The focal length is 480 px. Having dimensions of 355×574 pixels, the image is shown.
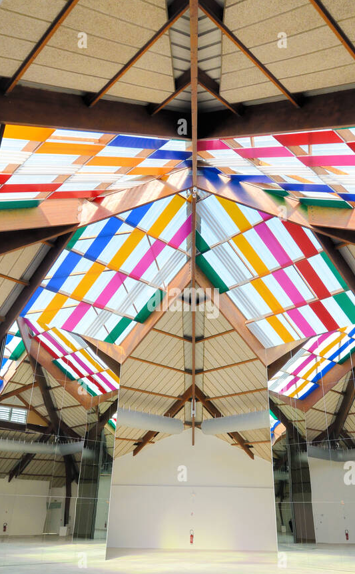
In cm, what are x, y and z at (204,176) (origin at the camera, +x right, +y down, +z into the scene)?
(100, -397, 1804)

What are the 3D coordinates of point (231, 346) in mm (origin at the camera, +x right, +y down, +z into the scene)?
(3200, 3555, 28443)

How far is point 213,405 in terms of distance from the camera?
117 ft

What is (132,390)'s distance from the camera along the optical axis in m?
31.6

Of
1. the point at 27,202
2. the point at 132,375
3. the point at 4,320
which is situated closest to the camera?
the point at 27,202

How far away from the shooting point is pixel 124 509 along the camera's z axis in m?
34.5

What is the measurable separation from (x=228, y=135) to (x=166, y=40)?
3644 mm

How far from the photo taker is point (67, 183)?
51.4 ft

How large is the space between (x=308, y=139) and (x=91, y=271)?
1080 centimetres

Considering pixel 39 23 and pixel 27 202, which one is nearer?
pixel 39 23

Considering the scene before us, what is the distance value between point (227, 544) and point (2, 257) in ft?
89.4

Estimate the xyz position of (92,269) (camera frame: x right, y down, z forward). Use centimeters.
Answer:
(-352, -68, 2037)

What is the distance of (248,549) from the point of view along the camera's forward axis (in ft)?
108

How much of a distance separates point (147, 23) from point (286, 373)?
1807 centimetres

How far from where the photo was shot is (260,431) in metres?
33.0

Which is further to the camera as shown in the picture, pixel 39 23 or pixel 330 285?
pixel 330 285

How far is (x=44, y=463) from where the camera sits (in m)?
20.7

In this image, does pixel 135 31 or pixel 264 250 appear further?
pixel 264 250

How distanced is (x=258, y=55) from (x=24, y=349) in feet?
51.4

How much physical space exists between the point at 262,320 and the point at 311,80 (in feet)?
50.1

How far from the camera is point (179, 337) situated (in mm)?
28777

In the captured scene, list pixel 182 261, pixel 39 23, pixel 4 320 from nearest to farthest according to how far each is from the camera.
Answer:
pixel 39 23
pixel 4 320
pixel 182 261

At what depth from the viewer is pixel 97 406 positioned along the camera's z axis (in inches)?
952
